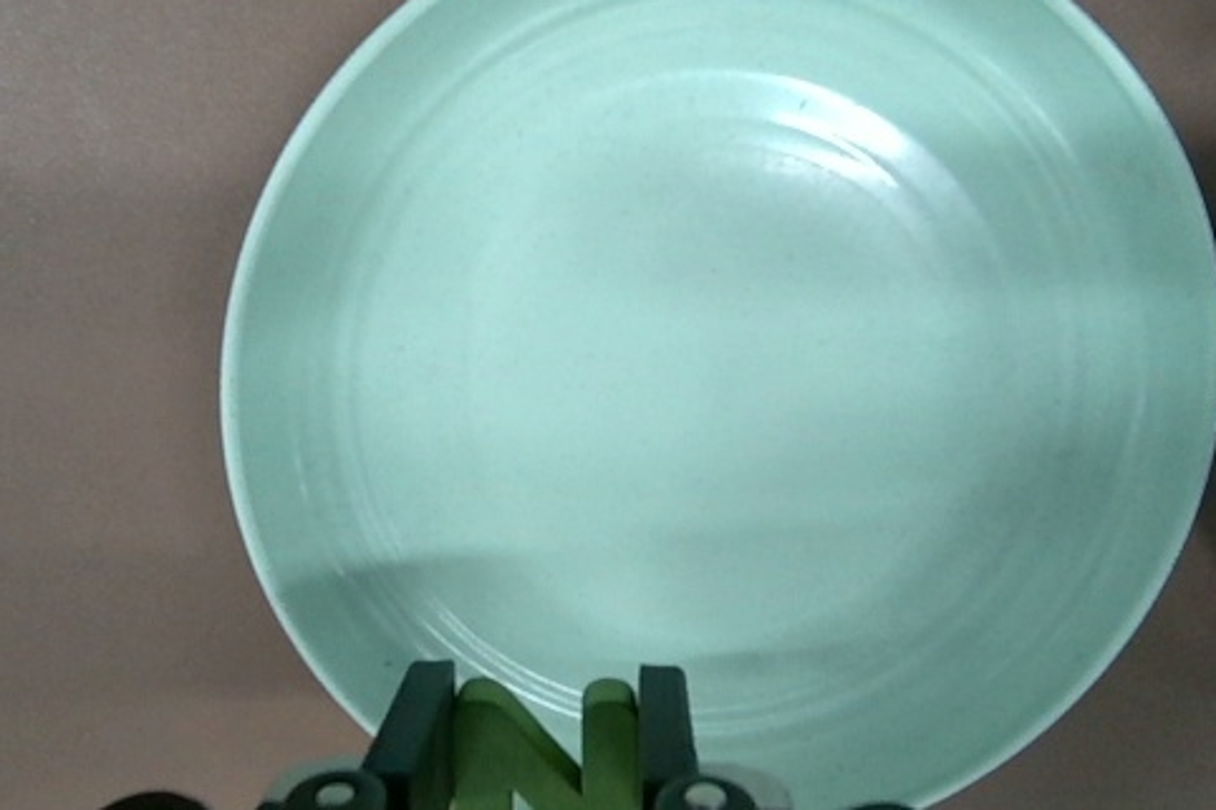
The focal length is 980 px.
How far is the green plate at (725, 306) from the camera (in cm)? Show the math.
True size ≈ 19.0 cm
Opposite edges: (253, 226), (1212, 444)
Size in the image = √((1212 − 253)² + (444 − 226)²) = 983 px
Depth = focal length × true size / size in the image = 980 × 19.0 / 983 = 18.9 cm
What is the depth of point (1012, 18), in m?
0.179
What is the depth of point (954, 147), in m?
0.197
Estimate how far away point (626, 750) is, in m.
0.151
